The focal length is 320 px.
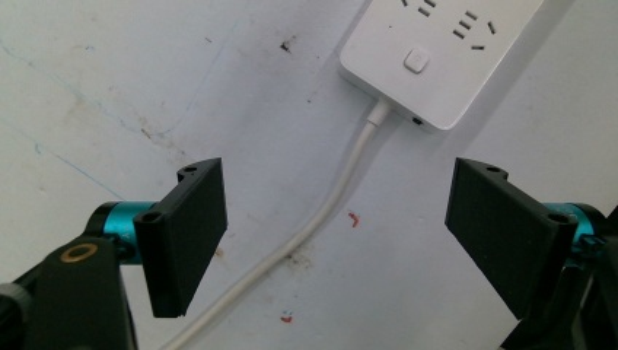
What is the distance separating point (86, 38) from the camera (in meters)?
0.242

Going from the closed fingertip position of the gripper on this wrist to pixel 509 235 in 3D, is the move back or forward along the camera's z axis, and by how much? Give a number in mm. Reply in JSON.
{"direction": "back", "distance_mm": 33}

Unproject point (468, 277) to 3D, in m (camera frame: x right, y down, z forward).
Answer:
(0.119, 0.076, 0.234)

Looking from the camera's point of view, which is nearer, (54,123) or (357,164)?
(357,164)

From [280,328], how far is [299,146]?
145 millimetres

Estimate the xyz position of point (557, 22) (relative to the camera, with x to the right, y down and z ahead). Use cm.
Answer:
(16.9, -10.4, 21.4)

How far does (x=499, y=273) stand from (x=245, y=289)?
0.669 ft

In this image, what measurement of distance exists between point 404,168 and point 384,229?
0.157ft

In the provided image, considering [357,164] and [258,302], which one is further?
[258,302]

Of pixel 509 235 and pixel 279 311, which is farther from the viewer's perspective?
pixel 279 311

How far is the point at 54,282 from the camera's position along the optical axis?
0.058 metres

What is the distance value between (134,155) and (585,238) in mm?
268

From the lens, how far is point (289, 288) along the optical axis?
0.246 m

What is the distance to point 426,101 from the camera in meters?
0.198

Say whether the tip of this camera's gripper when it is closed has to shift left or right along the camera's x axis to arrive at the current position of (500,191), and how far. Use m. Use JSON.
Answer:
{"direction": "right", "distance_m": 0.042}

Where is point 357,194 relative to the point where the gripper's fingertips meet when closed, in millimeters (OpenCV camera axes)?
(26, 7, 122)

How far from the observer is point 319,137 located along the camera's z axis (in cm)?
23.4

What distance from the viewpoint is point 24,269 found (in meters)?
0.265

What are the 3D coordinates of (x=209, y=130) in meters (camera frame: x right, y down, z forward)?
(-0.076, -0.034, 0.241)

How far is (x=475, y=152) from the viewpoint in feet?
0.740

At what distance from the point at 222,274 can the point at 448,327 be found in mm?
179

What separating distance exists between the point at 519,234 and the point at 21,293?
110mm

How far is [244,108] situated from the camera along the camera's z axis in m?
0.237

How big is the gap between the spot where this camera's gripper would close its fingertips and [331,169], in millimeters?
122

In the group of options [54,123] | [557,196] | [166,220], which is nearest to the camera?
[166,220]

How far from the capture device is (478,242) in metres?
0.095

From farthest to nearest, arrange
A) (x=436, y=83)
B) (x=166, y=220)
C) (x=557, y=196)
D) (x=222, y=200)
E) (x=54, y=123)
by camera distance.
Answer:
(x=54, y=123) > (x=557, y=196) > (x=436, y=83) > (x=222, y=200) > (x=166, y=220)
